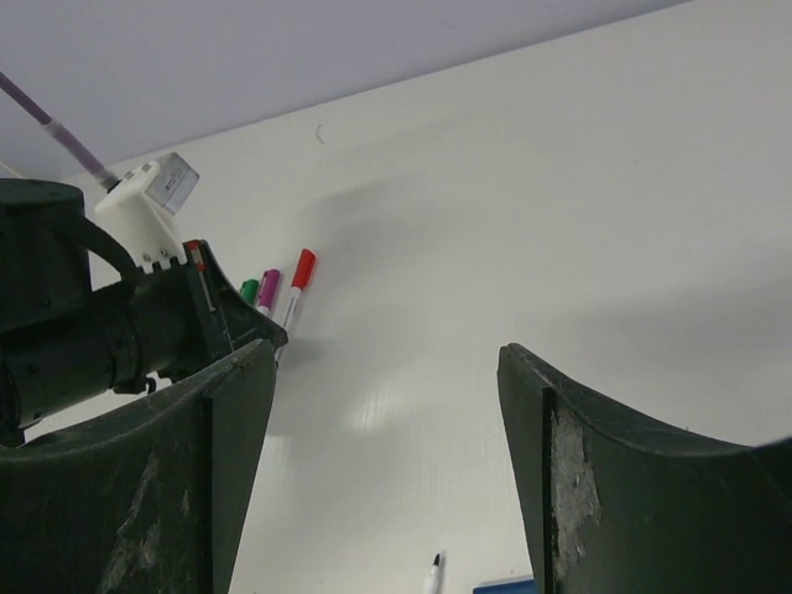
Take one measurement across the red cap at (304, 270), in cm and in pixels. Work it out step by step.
Actual size ~ 3.6 cm
Edges: (299, 287), (310, 252)
Size in the image = sqrt((310 - 299)**2 + (287 - 252)**2) = 37 px
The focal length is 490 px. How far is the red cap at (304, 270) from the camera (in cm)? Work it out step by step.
Depth = focal length * actual size / size in the image = 490 * 3.6 / 37 = 47.7 cm
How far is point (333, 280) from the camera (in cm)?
44.6
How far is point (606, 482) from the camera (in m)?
0.070
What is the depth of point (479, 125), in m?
0.480
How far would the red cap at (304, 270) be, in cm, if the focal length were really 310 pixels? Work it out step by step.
Depth = focal length * actual size / size in the image = 310 * 3.6 / 37 = 30.2 cm
